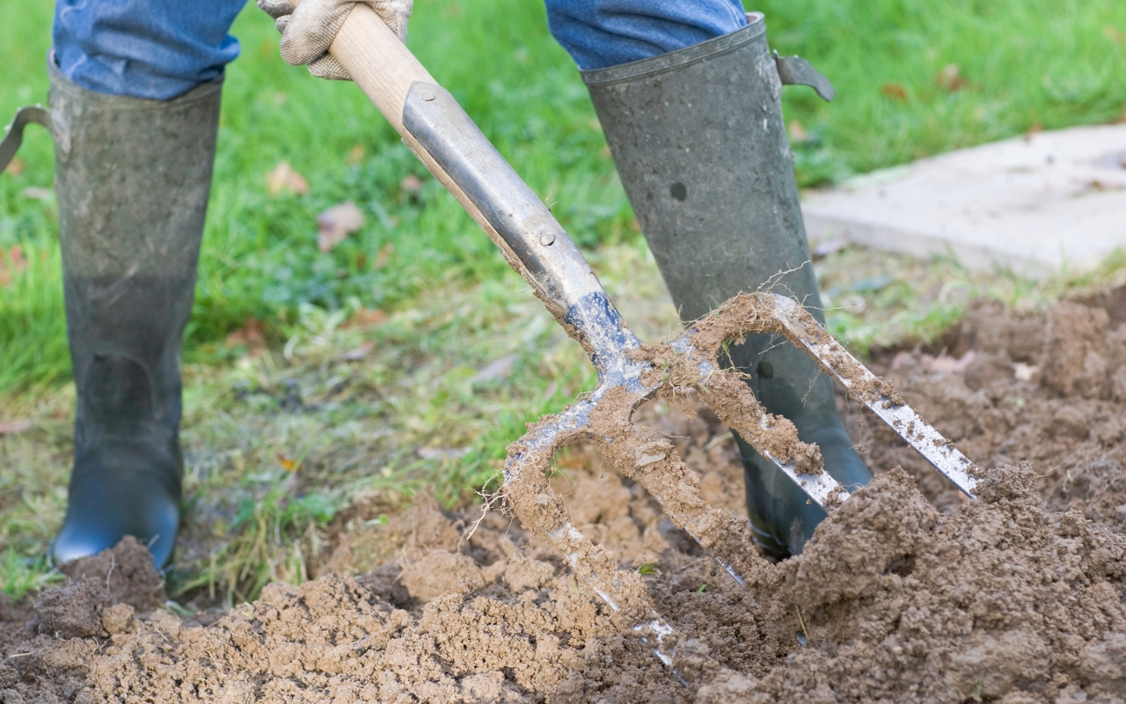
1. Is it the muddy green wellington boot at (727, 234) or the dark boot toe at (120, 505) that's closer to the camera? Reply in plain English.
The nearer to the camera, of the muddy green wellington boot at (727, 234) and the dark boot toe at (120, 505), is the muddy green wellington boot.
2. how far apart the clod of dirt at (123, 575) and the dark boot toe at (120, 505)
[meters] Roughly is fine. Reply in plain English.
The clod of dirt at (123, 575) and the dark boot toe at (120, 505) are 0.09 m apart.
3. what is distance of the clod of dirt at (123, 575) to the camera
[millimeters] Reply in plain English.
From the viewpoint of this photo, the clod of dirt at (123, 575) is 995 mm away.
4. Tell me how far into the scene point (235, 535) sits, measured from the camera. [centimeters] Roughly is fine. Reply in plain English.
The camera is separated from point (235, 535) by 112 cm.
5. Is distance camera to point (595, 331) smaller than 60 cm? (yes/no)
No.
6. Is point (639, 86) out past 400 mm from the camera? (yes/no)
Yes.
